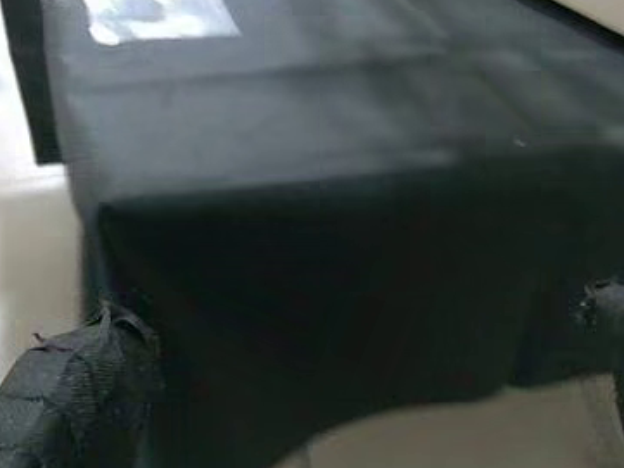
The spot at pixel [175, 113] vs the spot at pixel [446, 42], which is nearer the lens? spot at pixel [175, 113]
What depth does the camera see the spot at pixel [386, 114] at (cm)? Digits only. 27.0
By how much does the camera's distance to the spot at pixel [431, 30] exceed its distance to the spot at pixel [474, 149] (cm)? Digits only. 6.4
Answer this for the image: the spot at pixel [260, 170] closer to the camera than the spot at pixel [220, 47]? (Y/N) Y
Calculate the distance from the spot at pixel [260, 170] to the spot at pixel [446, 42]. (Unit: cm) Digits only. 12.7
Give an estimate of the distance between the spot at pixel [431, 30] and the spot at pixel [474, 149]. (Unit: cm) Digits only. 9.0
